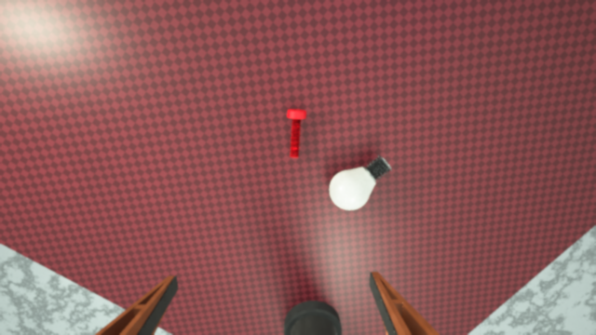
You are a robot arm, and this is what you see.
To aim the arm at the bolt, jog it 0.4 in to the right and 1.2 in up.
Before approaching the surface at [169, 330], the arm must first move 7.6 in to the left and 11.5 in down.
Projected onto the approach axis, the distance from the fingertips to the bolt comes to 9.5 in.
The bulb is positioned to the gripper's right.
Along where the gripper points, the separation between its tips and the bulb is 8.5 in.
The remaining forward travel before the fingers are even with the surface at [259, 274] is 10.4 in.
